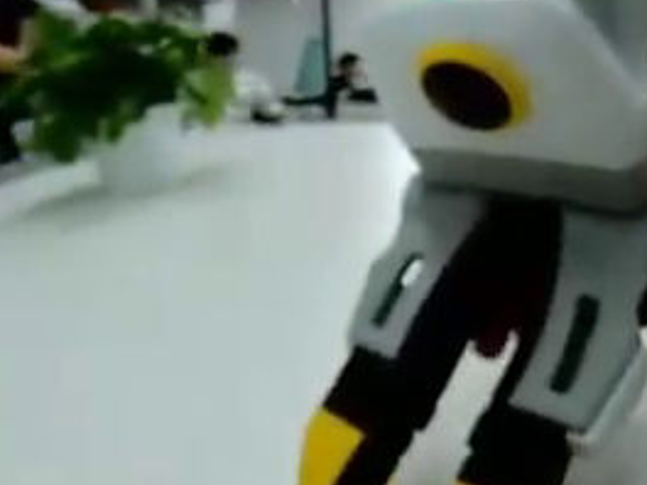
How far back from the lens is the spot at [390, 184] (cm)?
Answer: About 71.5 cm.
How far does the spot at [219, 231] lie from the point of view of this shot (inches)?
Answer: Approximately 20.2 in.
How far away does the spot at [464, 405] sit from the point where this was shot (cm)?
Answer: Maybe 22.5 cm.
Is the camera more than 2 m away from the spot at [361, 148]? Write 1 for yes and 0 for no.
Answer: 0
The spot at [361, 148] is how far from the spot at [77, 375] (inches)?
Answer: 36.7 in or so.
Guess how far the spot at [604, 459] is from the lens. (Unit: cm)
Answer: About 18.3 cm.
